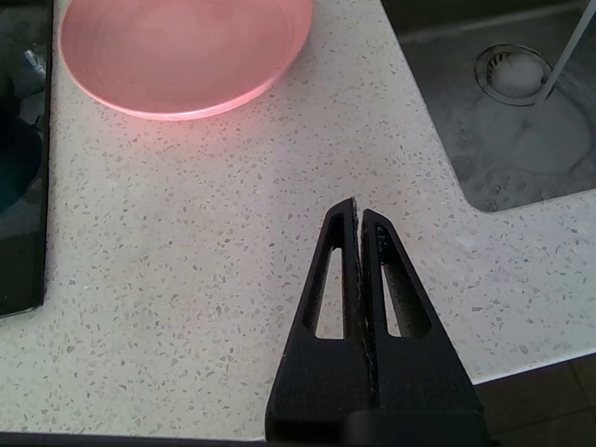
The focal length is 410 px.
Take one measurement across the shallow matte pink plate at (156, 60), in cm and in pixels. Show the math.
Physical size ≈ 17.4 cm
Edge pixels: (63, 60), (294, 60)
Apparent size = 294 − 63 = 231 px
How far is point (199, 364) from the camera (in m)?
0.25
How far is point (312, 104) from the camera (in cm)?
31.7
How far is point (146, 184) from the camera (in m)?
0.29
